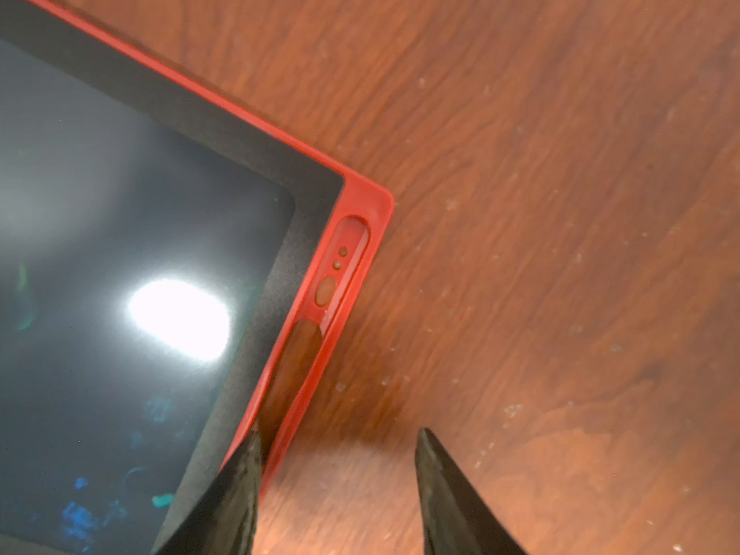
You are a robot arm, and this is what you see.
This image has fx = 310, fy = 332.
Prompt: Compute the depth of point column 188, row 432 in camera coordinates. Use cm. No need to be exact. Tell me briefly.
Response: About 9 centimeters.

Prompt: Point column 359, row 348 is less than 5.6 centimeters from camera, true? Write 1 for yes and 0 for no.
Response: 0

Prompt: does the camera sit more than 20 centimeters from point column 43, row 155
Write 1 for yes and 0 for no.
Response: 0

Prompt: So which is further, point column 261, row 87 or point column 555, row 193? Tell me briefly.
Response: Point column 555, row 193 is deeper.

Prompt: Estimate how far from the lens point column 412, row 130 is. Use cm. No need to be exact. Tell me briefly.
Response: About 9 centimeters from the camera.

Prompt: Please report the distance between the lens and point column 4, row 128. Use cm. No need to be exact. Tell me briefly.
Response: Close to 7 centimeters.

